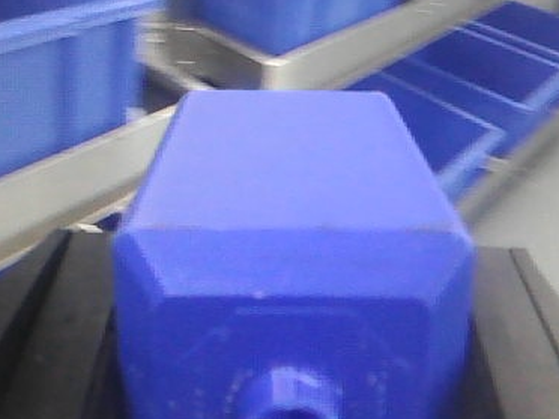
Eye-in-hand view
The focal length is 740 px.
1. What's the distance to point (209, 101) from the camera position?
[A] 219 mm [B] 360 mm [C] 133 mm [D] 592 mm
C
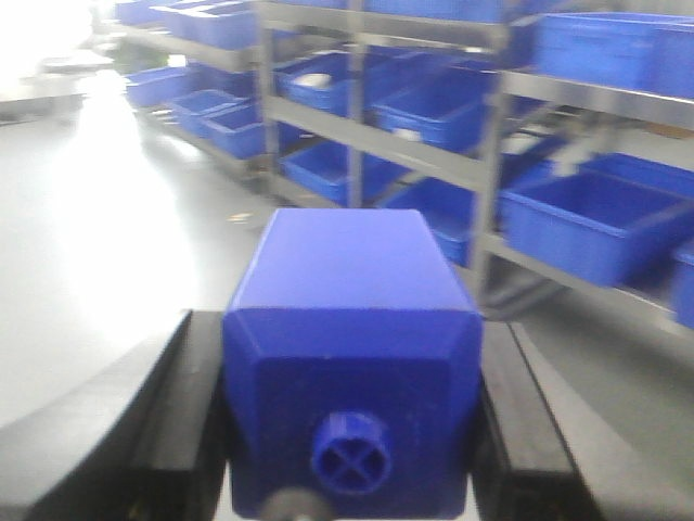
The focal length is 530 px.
2. What's the distance to point (363, 403) from the camera position?
[A] 19 mm [B] 40 mm [C] 86 mm [D] 9 mm
C
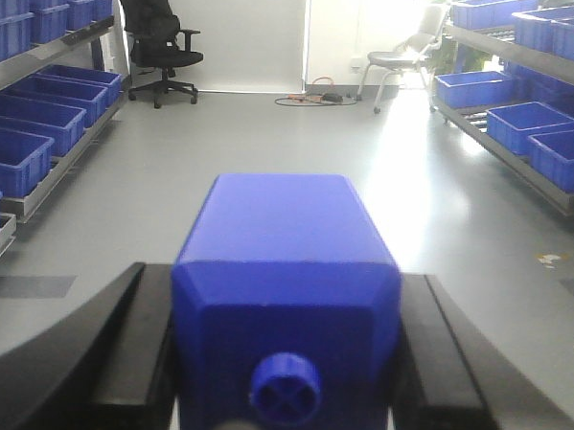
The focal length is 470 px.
3. What's the distance to point (25, 393) from the camera position?
[A] 37 mm [B] 64 mm
B
